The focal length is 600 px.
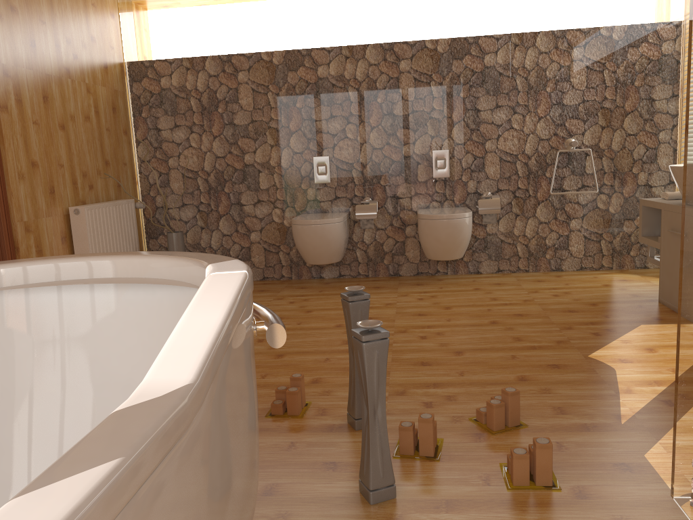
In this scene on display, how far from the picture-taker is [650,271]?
428 cm

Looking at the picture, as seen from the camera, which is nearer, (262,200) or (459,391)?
(459,391)

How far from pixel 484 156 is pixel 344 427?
9.34ft

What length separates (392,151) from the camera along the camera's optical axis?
4412mm

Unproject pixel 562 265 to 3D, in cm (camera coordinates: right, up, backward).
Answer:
(159, -4, -442)

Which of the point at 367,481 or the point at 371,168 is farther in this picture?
the point at 371,168

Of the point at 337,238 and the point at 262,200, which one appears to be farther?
the point at 262,200

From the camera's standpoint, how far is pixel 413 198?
4453mm

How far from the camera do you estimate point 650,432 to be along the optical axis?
1889 millimetres

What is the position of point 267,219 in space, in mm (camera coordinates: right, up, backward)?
(-604, 308, -4595)

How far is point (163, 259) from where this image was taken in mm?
1415

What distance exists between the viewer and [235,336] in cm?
103

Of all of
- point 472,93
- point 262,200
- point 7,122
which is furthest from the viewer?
point 262,200

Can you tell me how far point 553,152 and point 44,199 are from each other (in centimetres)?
336

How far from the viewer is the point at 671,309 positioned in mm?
3281

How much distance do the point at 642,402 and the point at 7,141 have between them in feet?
10.6

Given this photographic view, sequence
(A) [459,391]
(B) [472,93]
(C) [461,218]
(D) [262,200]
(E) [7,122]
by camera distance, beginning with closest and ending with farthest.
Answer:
(A) [459,391] → (E) [7,122] → (C) [461,218] → (B) [472,93] → (D) [262,200]

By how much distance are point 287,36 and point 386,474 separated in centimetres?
357

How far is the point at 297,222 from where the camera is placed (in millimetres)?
4095

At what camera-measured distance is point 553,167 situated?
431 cm

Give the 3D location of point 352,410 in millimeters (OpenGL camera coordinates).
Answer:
(22, -506, -2015)

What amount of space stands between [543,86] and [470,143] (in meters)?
0.63

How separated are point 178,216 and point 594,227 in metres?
3.12
